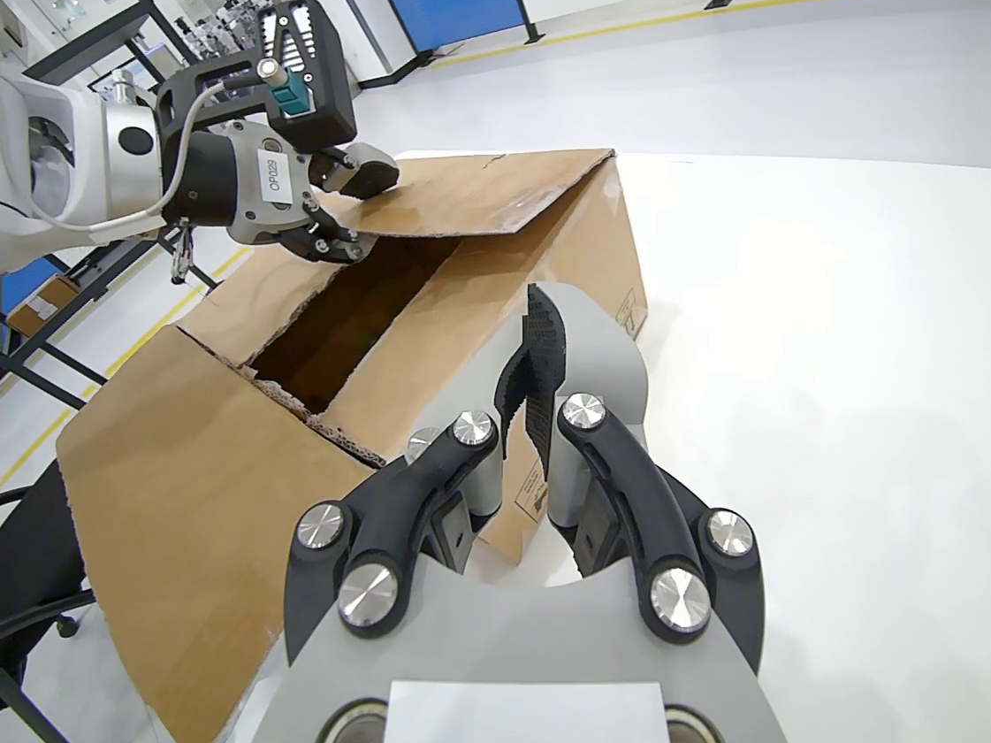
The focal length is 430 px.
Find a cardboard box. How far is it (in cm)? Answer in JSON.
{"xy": [245, 415], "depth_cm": 24.0}
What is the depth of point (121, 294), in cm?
283.7
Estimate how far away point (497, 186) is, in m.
0.28
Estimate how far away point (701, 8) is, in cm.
252.2
